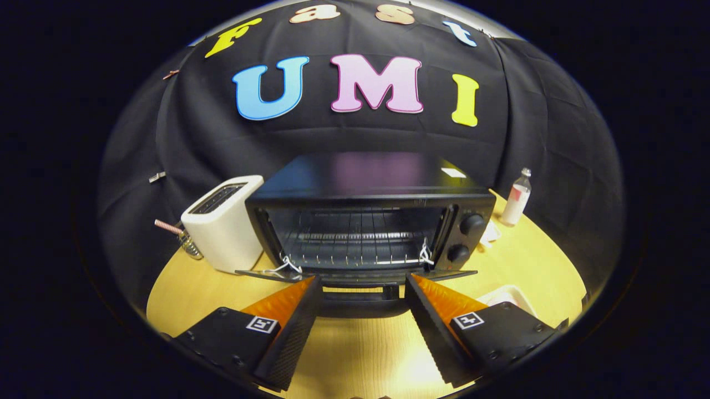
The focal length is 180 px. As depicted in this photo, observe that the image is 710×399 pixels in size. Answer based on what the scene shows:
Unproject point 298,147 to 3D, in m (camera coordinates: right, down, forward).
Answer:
(-0.235, -0.259, 0.626)

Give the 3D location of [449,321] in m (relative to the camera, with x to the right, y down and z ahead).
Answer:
(0.046, 0.069, 0.068)

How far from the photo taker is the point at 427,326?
0.255ft

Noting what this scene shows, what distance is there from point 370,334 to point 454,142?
0.851m

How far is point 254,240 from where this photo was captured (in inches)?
12.24

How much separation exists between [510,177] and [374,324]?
1.100 meters

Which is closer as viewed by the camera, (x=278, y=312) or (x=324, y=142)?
(x=278, y=312)

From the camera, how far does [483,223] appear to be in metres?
0.210

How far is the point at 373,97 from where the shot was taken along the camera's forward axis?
566 millimetres

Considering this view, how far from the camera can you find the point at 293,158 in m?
0.646

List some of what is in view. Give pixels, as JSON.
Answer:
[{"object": "toaster oven", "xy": [366, 221]}]

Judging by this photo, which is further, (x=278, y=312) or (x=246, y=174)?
(x=246, y=174)

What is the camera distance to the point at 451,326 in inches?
2.45

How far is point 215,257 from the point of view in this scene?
24.2 cm

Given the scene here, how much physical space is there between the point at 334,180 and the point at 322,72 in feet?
1.948

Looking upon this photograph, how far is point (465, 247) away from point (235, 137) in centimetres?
81.8

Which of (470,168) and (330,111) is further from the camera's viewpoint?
(470,168)

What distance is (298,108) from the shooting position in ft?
1.795
